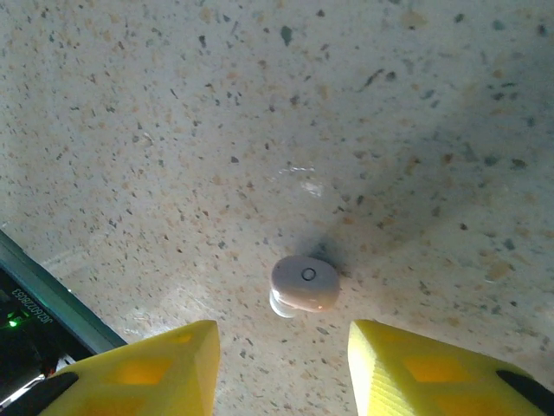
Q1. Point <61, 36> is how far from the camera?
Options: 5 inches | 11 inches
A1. 5 inches

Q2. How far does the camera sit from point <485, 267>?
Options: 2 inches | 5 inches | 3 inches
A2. 3 inches

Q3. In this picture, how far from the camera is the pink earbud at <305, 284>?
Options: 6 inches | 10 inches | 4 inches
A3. 4 inches

